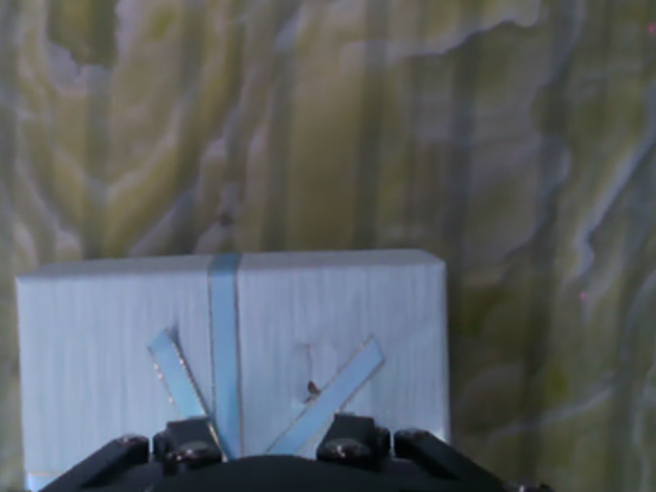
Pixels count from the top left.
depth of the spot at (427, 330)	27 cm.
the spot at (252, 26) z-depth	33 cm.
the spot at (551, 128) camera depth	34 cm.
the spot at (551, 316) distance to camera	35 cm.
depth of the spot at (596, 389)	36 cm.
the spot at (252, 26) → the spot at (427, 330) length	15 cm.
dist the spot at (249, 164) to the spot at (551, 128)	13 cm.
